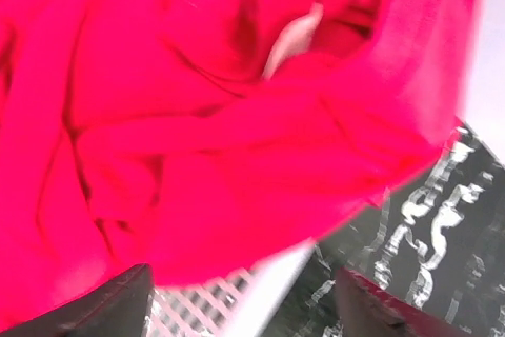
> Exercise: find the lateral displacement from the fingertips to the red cloth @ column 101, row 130.
a: 3 inches to the left
b: 3 inches to the right
a
> How far to go forward till I'm level with the red cloth?
a: 2 inches
b: 3 inches
b
